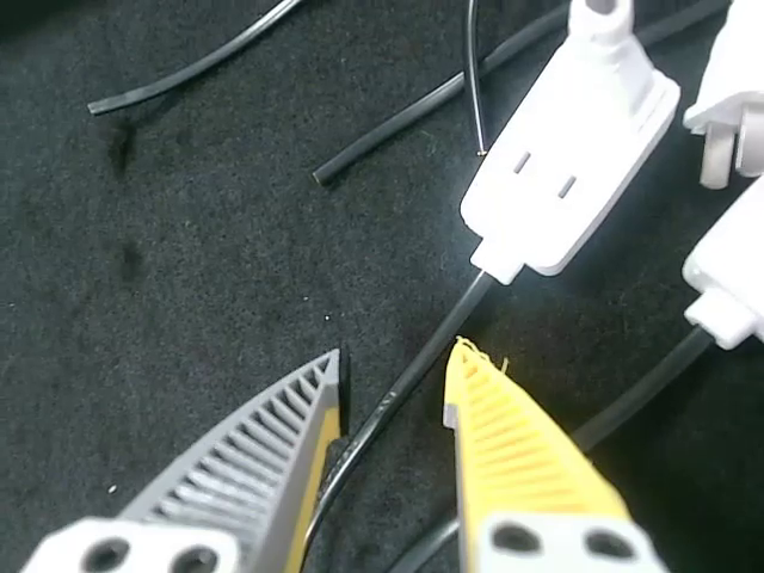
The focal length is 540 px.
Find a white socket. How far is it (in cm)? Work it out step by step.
Position in the image: (571, 161)
Opposite edges: (499, 281), (635, 36)
Apparent size = √((635 − 499)² + (281 − 36)²) = 280 px
Actual size ≈ 6.0 cm
Distance = focal length × actual size / apparent size = 540 × 6.0 / 280 = 11.6 cm
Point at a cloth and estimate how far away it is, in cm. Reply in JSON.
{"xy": [145, 262], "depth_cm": 18.5}
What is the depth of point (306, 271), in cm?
16.5
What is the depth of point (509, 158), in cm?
13.0
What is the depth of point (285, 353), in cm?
16.3
